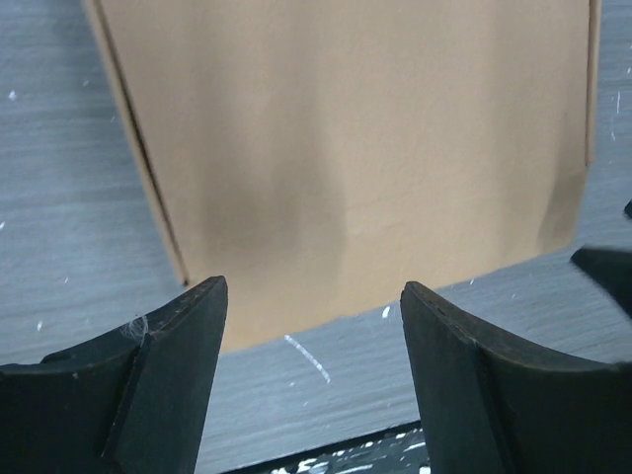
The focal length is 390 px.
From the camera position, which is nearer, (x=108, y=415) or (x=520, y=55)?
(x=108, y=415)

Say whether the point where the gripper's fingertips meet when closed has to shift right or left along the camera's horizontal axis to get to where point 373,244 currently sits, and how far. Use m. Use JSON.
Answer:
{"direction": "right", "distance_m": 0.034}

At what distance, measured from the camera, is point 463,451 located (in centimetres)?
8.7

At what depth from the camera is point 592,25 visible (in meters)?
0.22

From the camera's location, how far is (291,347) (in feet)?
0.96

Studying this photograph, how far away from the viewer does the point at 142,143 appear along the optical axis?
17.2 centimetres

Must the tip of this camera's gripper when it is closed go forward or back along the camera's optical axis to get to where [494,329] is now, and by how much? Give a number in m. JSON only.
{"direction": "back", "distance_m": 0.055}

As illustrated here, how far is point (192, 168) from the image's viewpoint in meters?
0.18

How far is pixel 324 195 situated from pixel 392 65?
7.4cm

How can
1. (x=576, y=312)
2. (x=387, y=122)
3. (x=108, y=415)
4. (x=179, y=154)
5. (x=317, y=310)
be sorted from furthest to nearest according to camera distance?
(x=576, y=312), (x=317, y=310), (x=387, y=122), (x=179, y=154), (x=108, y=415)

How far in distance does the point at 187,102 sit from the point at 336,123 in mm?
71

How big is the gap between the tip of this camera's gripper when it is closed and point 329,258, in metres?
0.07

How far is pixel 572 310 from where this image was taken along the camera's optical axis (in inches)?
14.39

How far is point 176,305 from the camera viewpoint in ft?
0.37

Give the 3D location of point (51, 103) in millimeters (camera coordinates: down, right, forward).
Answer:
(-75, -145, 211)

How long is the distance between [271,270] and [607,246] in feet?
1.08

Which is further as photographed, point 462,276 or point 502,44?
point 462,276

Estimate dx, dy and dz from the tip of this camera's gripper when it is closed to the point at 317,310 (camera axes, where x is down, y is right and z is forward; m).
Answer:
(0.025, 0.003, 0.075)

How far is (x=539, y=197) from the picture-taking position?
23.8cm

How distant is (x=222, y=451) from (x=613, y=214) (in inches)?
15.52

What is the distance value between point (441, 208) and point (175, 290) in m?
0.18

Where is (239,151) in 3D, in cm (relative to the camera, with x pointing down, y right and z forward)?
(-4.2, -3.7, 18.5)

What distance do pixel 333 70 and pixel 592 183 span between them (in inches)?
10.73

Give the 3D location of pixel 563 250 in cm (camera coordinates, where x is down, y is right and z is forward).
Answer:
(1.0, 22.1, 34.4)

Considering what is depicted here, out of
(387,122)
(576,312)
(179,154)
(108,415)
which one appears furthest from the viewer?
(576,312)

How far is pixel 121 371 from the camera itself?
0.07 m

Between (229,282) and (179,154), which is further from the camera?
(229,282)
